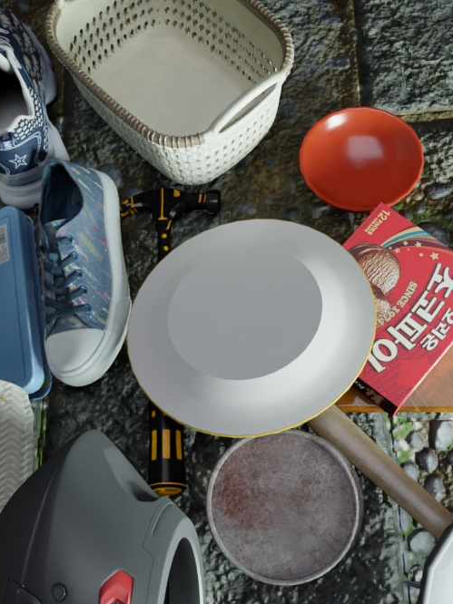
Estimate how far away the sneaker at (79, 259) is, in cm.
81.3
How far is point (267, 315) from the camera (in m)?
0.747
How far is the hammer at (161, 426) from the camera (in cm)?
81.4
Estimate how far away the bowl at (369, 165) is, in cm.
85.0
